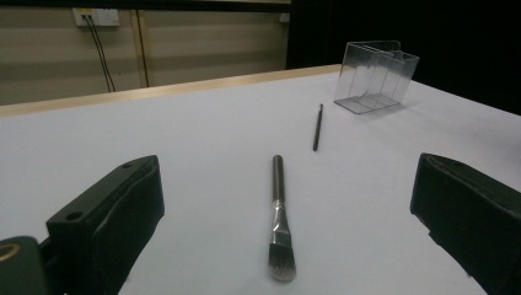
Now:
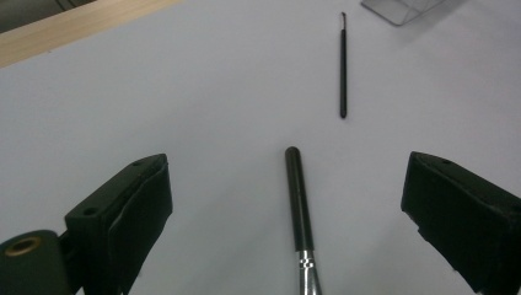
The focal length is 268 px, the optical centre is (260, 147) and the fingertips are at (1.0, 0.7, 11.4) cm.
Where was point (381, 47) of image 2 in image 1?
[345, 122]
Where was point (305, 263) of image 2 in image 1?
[276, 206]
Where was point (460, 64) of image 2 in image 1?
[399, 136]
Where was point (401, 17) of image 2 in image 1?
[360, 110]
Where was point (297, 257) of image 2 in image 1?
[273, 205]
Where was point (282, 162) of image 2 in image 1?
[268, 166]
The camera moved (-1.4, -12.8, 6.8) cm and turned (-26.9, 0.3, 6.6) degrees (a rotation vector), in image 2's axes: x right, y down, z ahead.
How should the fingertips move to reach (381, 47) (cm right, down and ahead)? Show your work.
Match in image 1: (345, 122)
Lens distortion: small
With the camera's turn undone = (345, 122) rotated by (26.9, -0.3, -6.6) degrees = (347, -34)
Disparity in y = -34 - 47 = -81 px
Pixels from centre = -34 - 147 = -181 px
Depth = (focal length · move down - pixels from centre · move ahead) / disparity = (268 · (-12.8) - (-181) · 6.8) / (-81) = (-3430.4 - (-1230.8)) / (-81) = -2199.6 / (-81) = 27.2 cm
Right of the camera ≈ 12.4 cm
Down from the camera ≈ -10.3 cm
From the fingertips = (right, down, depth) - fingertips = (12.4, -10.3, 27.2) - (1.0, 0.7, 11.4) = (11.4, -11.0, 15.8) cm
Is that point where the fingertips would close? no
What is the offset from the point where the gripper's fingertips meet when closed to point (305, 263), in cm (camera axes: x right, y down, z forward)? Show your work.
Match in image 1: (276, 206)
Lens distortion: small
With the camera's turn undone = (276, 206) rotated by (26.9, -0.3, -6.6) degrees = (274, 76)
Disparity in y = 76 - 263 = -187 px
Pixels from centre = 76 - 147 = -71 px
Depth = (focal length · move down - pixels from centre · move ahead) / disparity = (268 · (-12.8) - (-71) · 6.8) / (-187) = (-3430.4 - (-482.8)) / (-187) = -2947.6 / (-187) = 15.8 cm
Right of the camera = (x - centre x) · depth / focal length = (305 - 260) · 15.8 / 268 = 2.7 cm
Down from the camera = (y - centre y) · depth / focal length = (263 - 147) · 15.8 / 268 = 6.8 cm
From the fingertips = (right, down, depth) - fingertips = (2.7, 6.8, 15.8) - (1.0, 0.7, 11.4) = (1.7, 6.1, 4.4) cm
Is that point where the fingertips would close? no
